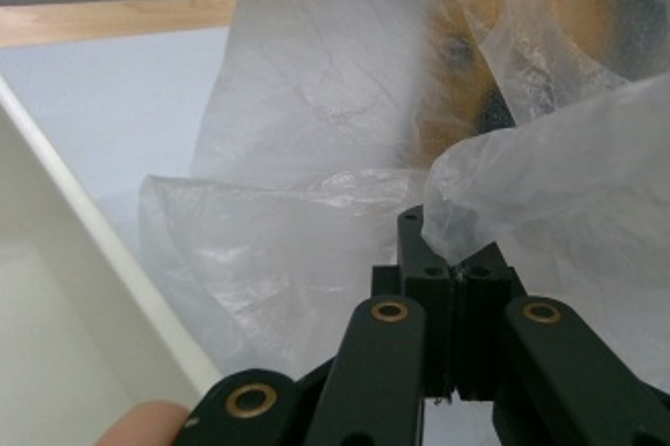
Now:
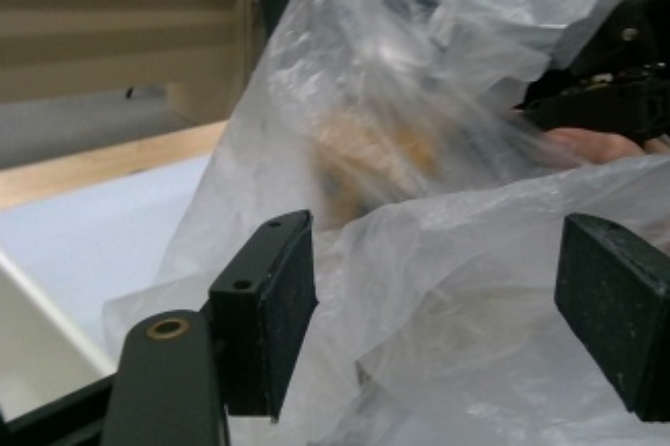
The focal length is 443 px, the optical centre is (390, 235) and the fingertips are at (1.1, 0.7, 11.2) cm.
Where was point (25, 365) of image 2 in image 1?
[35, 230]
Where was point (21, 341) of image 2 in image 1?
[28, 204]
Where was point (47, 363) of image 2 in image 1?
[59, 234]
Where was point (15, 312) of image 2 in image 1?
[16, 166]
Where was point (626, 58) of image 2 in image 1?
out of view
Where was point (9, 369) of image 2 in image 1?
[17, 233]
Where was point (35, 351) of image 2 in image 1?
[42, 220]
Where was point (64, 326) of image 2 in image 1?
[76, 199]
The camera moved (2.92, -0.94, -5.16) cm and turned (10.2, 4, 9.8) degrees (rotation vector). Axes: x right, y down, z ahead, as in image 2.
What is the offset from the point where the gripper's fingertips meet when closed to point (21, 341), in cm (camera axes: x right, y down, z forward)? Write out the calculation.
Same point in image 1: (28, 204)
Lens distortion: small
Corrected for the turn = (28, 204) rotated by (-10.2, -4, -9.8) degrees = (-26, 353)
Disparity in x = -26 − 21 = -47 px
Pixels from centre = -26 − 390 = -416 px
Depth = (focal length × move right − pixels from centre × move ahead) ÷ disparity = (443 × 2.92 − (-416) × (-5.16)) ÷ (-47) = (1293.56 − 2146.56) ÷ (-47) = -853 ÷ (-47) = 18.1 cm
Right of the camera ≈ -15.3 cm
Down from the camera ≈ 4.4 cm
From the fingertips = (right, down, depth) − fingertips = (-15.3, 4.4, 18.1) − (1.1, 0.7, 11.2) = (-16.4, 3.7, 6.9) cm
Would closing now pinch that exact spot? no
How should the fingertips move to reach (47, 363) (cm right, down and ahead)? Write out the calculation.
Same point in image 1: (59, 234)
Lens distortion: small
Corrected for the turn = (59, 234) rotated by (-10.2, -4, -9.8) degrees = (10, 380)
Disparity in x = 10 − 47 = -37 px
Pixels from centre = 10 − 390 = -380 px
Depth = (focal length × move right − pixels from centre × move ahead) ÷ disparity = (443 × 2.92 − (-380) × (-5.16)) ÷ (-37) = (1293.56 − 1960.8) ÷ (-37) = -667.24 ÷ (-37) = 18.0 cm
Right of the camera ≈ -14.1 cm
Down from the camera ≈ 5.3 cm
From the fingertips = (right, down, depth) − fingertips = (-14.1, 5.3, 18.0) − (1.1, 0.7, 11.2) = (-15.2, 4.6, 6.8) cm
Would closing now pinch that exact spot? no
